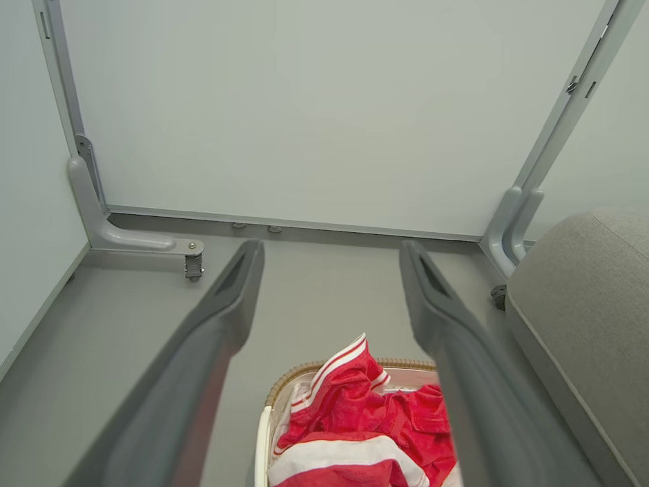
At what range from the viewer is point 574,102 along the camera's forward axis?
2.344ft

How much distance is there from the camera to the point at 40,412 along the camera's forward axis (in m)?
0.480

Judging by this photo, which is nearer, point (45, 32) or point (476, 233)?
point (45, 32)

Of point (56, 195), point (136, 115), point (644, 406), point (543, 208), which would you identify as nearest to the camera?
point (644, 406)

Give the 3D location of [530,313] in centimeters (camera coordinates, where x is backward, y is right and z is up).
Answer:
(-62.2, 38.1, -12.9)

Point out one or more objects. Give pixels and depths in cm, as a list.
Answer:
- clothing (363, 417): 41.0 cm

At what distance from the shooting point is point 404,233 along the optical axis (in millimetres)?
879

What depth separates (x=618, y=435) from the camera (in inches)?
17.87

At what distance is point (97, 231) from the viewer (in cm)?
62.5

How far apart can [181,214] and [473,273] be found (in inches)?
29.79

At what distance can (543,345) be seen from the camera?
59.0 centimetres

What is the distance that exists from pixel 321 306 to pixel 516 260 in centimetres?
53.9

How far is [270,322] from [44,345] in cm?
38.7

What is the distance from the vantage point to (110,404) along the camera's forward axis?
0.506 meters

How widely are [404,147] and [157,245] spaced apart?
55.9 centimetres

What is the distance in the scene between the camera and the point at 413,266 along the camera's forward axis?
0.095 metres

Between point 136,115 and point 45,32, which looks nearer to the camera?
point 45,32

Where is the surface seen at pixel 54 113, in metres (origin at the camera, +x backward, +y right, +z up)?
(-0.492, -0.413, 0.199)
